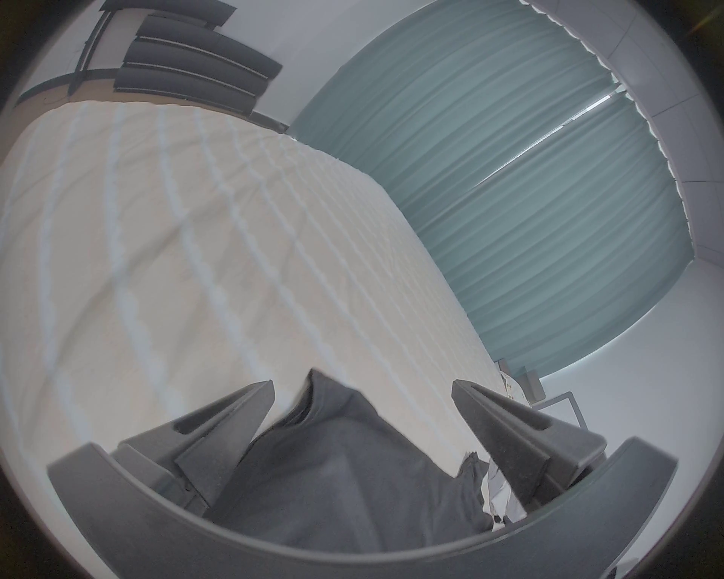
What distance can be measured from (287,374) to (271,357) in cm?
2.3

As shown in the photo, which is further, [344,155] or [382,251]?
[344,155]

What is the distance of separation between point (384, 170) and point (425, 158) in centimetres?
32.2

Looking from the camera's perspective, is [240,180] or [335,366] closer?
[335,366]

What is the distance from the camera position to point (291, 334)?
20.2 centimetres

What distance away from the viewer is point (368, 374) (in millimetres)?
257

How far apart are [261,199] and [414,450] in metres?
0.441

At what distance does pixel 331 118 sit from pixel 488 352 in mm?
2444

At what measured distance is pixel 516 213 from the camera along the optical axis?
106.4 centimetres

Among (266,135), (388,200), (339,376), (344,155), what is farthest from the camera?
(344,155)

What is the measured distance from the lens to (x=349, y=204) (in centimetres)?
53.6

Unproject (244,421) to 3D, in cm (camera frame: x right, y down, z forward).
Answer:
(-5.0, 5.7, 6.5)

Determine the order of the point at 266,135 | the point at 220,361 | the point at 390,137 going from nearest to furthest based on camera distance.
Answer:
the point at 220,361
the point at 266,135
the point at 390,137

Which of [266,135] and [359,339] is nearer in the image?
[359,339]

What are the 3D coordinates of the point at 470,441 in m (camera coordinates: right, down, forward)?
(0.276, 0.385, 0.373)

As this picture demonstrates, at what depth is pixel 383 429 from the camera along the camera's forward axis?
8.37 inches

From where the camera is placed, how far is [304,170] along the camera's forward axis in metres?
0.434

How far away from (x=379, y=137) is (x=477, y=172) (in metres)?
0.797

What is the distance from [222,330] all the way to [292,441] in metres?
0.117

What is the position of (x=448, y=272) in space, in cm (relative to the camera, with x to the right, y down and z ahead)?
(65.6, -12.2, 139.1)

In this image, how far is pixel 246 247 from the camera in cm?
21.0

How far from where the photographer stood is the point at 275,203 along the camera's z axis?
288 millimetres

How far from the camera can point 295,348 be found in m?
0.199
